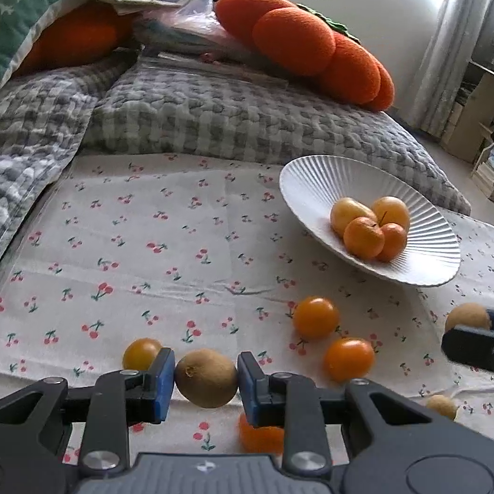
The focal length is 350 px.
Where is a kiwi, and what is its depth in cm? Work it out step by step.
Position in the image: (204, 375)
Edges: (191, 402), (221, 354)
Apparent span = √((221 − 191)² + (402 − 354)²) = 57 px
Actual span ≈ 2.3 cm
Distance = focal length × actual span ÷ apparent span = 350 × 2.3 ÷ 57 = 14.1 cm
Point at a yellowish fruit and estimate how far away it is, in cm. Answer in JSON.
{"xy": [345, 209], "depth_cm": 31.3}
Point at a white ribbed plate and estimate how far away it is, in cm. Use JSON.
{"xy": [313, 182], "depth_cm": 36.9}
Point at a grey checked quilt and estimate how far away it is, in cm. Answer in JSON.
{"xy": [157, 110], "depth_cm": 38.9}
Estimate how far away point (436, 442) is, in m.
0.056
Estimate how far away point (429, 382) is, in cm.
24.0
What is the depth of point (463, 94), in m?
1.630
